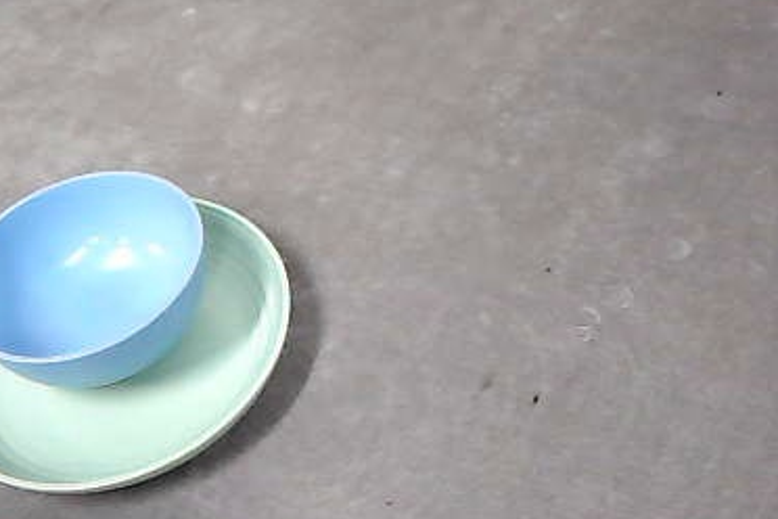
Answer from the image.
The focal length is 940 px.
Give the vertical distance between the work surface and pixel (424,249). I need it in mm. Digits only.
0
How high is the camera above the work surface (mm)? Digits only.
384
